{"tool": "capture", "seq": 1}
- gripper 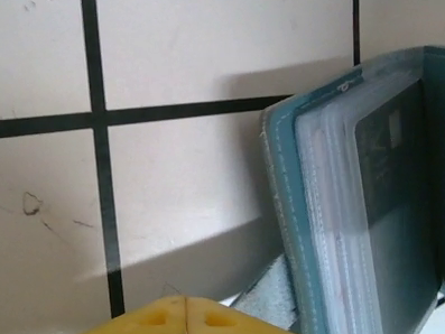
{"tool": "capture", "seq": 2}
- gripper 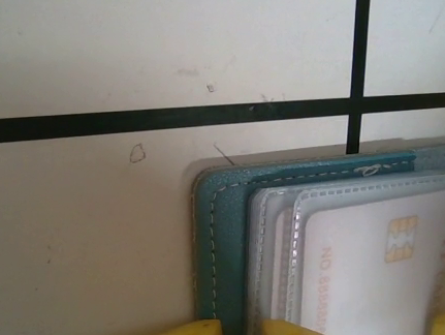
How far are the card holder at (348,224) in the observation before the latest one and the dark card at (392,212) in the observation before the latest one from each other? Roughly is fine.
about 26 millimetres

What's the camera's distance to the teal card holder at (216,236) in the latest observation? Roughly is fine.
about 85 millimetres

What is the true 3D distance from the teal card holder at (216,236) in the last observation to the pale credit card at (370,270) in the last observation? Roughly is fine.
about 40 millimetres

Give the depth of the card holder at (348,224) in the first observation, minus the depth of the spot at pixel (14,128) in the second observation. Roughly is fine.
58 millimetres

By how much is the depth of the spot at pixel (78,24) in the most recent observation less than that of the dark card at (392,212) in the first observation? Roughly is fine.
76 millimetres

